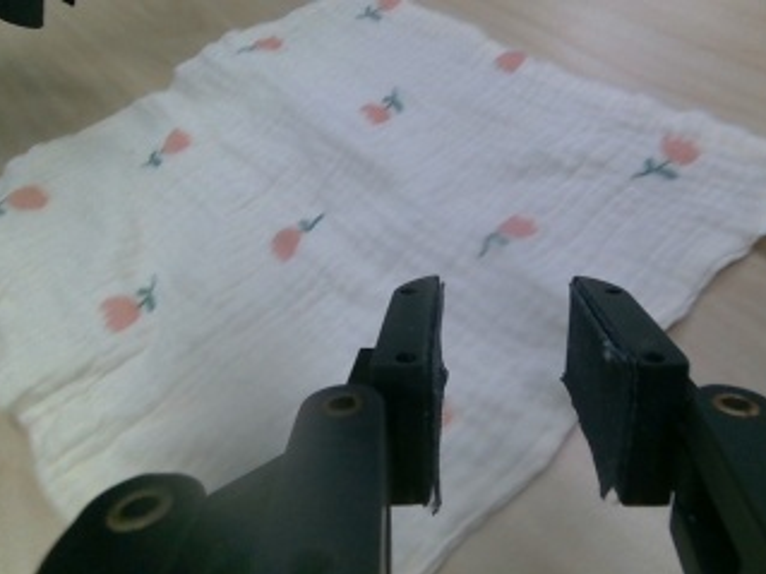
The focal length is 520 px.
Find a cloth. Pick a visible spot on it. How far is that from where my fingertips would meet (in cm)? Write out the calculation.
Where the fingertips would meet: pixel (501, 318), depth ≈ 11.2 cm
Cloth: pixel (363, 152), depth ≈ 24.1 cm
Ahead = object depth − fingertip depth = 24.1 − 11.2 = 12.9 cm
Right of the fingertips ≈ -5.3 cm
Down from the fingertips ≈ -6.9 cm
Total distance = √(ahead² + right² + down²) = √(12.9² + (-5.3)² + (-6.9)²) = 15.6 cm
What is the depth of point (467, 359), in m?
0.18
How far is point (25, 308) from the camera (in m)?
0.22
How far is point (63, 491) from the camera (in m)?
0.18
